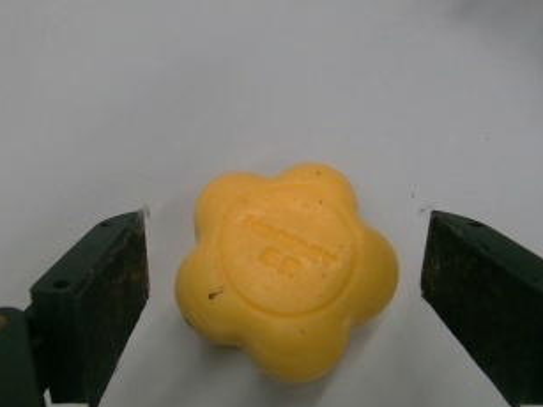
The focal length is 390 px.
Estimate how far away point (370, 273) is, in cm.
10.8
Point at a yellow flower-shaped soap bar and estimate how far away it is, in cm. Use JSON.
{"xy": [287, 278], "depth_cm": 10.4}
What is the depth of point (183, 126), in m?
0.167
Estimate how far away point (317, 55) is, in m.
0.184
